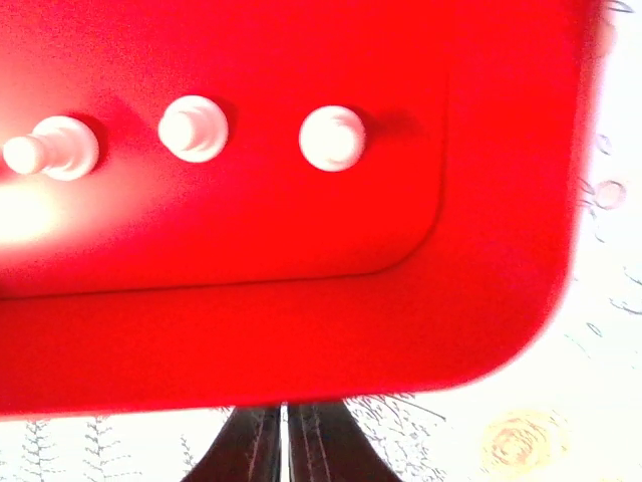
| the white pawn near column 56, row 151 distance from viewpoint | 10.2cm |
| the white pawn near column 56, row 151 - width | 1.4cm |
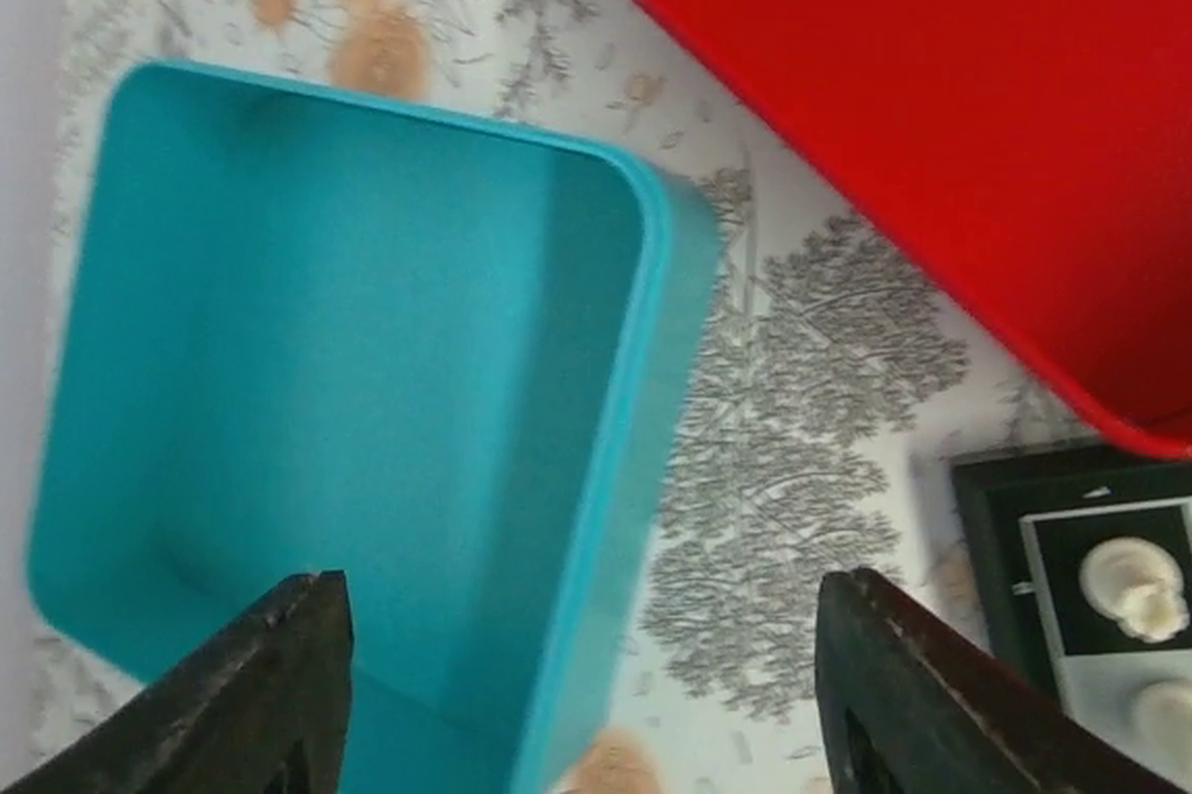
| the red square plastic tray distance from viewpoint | 22.0cm |
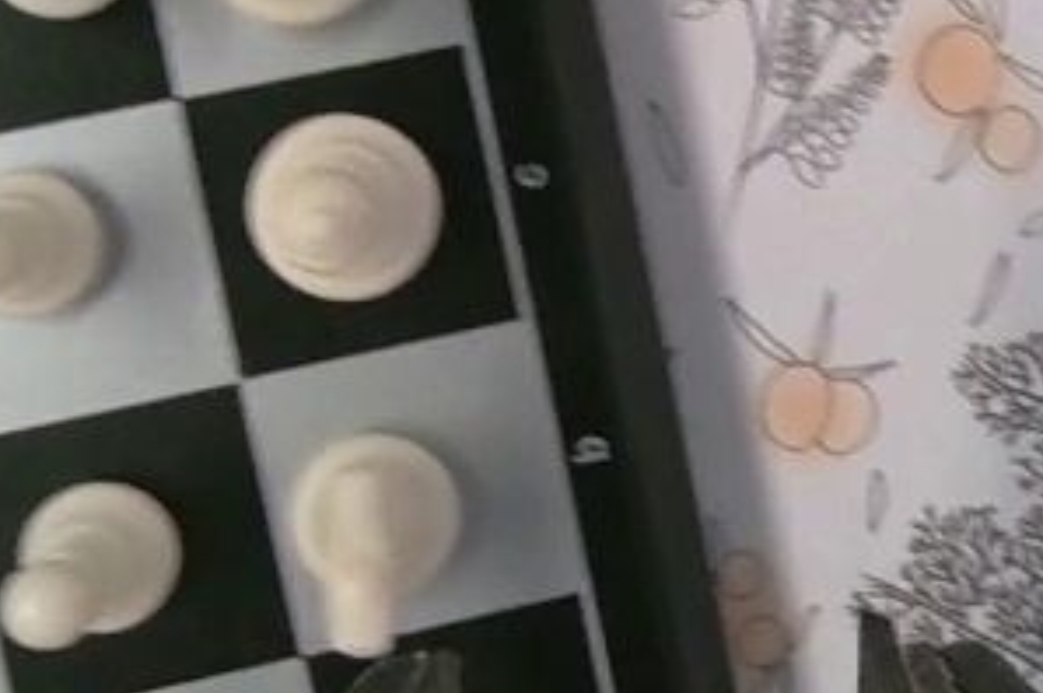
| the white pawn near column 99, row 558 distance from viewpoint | 15.9cm |
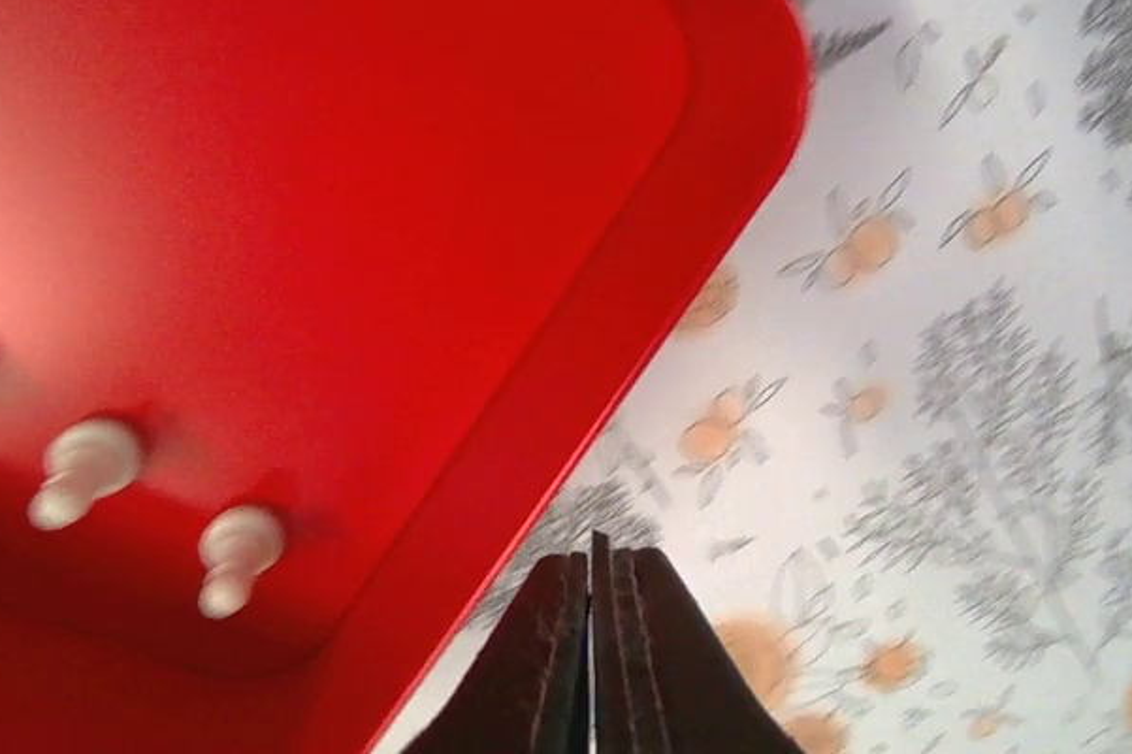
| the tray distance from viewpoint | 15.3cm |
